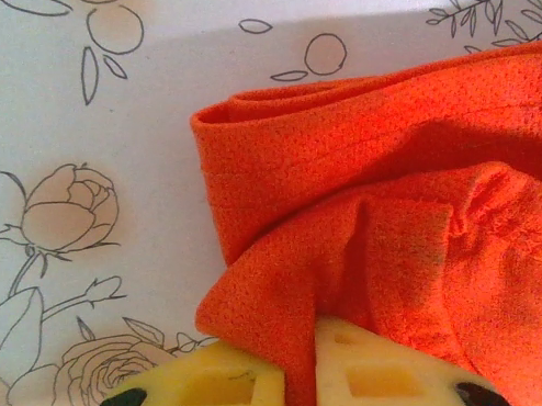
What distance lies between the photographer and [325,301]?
0.262 feet

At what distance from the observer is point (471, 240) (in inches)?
3.19

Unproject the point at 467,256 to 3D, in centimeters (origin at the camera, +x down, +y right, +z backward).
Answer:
(1.0, 3.8, -8.1)

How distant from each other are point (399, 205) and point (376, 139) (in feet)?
0.042

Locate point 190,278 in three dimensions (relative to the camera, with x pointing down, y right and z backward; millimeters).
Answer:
(15, -17, -90)

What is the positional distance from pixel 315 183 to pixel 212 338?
4.2 cm

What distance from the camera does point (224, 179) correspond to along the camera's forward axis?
0.076m

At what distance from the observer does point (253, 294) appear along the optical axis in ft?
0.240

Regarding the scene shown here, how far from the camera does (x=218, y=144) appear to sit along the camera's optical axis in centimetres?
7.4

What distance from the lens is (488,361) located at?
8.7 cm

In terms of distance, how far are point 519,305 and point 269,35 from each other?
0.073 m

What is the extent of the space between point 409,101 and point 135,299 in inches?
2.61

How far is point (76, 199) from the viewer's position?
8.4 cm

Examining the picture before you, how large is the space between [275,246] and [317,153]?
0.058ft

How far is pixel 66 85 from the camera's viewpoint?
79 mm

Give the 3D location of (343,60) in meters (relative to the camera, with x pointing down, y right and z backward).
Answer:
(-0.028, 0.015, -0.083)

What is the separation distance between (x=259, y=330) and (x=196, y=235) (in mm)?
25

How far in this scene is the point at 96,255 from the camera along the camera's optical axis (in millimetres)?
87
